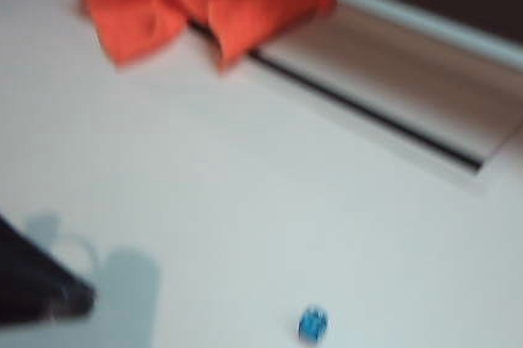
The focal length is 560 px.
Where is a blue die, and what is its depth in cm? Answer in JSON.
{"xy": [312, 327], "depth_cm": 27.9}
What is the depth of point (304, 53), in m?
0.48
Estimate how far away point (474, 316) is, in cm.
29.7
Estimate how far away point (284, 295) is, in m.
0.30
